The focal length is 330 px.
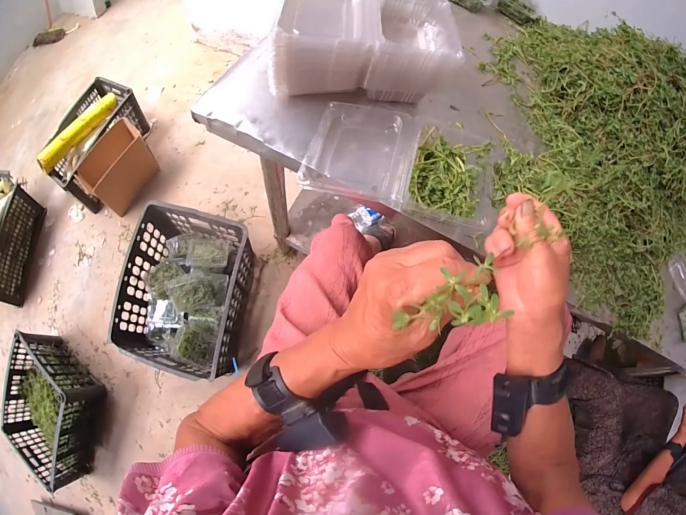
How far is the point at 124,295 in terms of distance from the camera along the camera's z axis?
84.1 centimetres

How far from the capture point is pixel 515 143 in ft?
1.494

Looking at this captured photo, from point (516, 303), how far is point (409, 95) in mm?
314

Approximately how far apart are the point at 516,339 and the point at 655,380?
1.596m

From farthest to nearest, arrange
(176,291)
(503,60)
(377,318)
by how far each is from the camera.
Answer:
(176,291)
(503,60)
(377,318)

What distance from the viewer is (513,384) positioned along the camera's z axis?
244 mm

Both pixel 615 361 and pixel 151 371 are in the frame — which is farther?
pixel 615 361

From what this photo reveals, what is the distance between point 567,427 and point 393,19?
572 millimetres

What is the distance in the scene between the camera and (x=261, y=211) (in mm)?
1195

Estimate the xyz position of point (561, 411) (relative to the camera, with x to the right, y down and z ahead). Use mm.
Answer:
(216, 165, 255)

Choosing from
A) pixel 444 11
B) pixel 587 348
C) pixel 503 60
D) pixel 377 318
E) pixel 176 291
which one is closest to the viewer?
pixel 377 318

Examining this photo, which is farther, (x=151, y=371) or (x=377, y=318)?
(x=151, y=371)

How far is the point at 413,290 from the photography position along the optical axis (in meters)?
0.200

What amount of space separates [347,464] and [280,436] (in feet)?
0.232

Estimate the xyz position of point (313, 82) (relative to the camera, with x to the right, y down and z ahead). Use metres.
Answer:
(-0.047, -0.220, 0.375)

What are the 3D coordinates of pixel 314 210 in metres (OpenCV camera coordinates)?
(-0.092, -0.148, 1.043)

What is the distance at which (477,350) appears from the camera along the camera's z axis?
0.385 m

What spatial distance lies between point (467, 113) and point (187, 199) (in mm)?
1095

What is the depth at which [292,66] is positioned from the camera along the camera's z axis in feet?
1.136

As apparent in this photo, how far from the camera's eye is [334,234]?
21.23 inches

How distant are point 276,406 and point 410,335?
0.456 ft

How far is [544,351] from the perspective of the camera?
0.822 ft

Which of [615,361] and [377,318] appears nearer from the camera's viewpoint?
[377,318]
